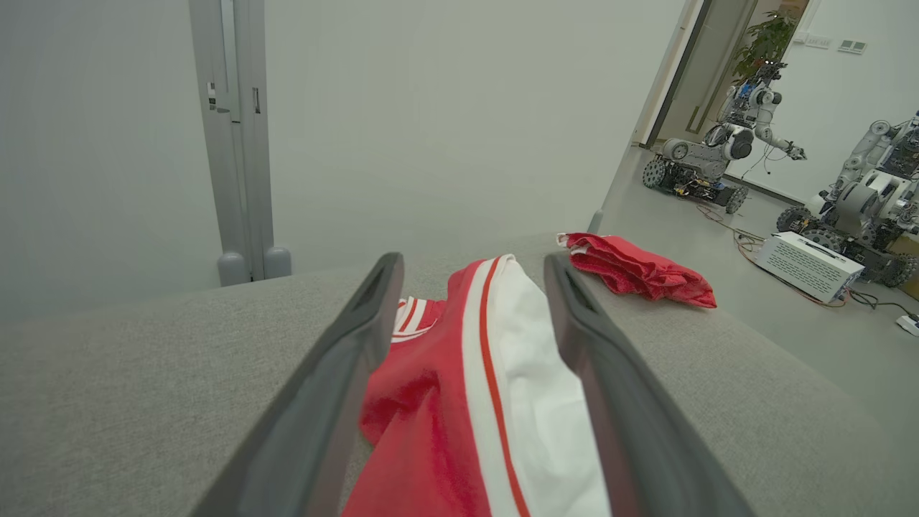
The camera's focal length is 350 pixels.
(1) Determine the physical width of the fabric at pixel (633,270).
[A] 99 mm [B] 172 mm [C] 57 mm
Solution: C
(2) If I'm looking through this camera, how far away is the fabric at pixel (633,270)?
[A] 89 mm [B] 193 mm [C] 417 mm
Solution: C
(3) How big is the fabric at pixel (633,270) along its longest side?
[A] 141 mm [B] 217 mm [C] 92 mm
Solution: B
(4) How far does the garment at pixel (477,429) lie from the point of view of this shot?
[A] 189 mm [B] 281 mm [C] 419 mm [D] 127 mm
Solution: D
